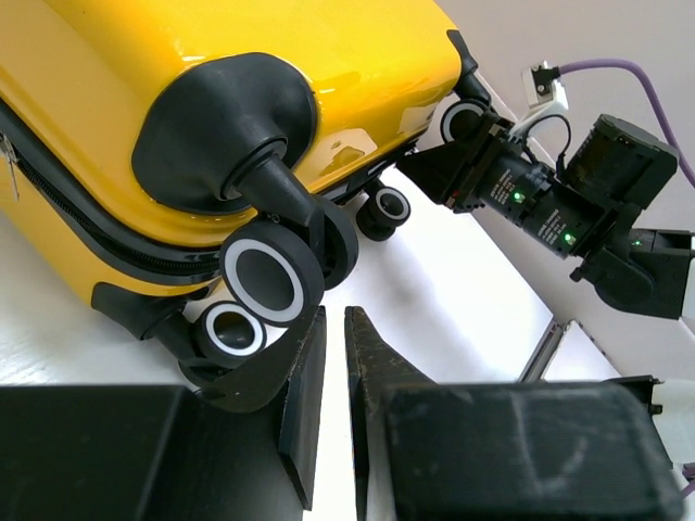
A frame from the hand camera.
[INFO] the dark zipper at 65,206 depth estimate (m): 0.242
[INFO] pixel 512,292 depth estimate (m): 0.667
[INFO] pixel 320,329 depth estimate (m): 0.132
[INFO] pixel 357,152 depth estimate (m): 0.311
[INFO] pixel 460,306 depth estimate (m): 0.566
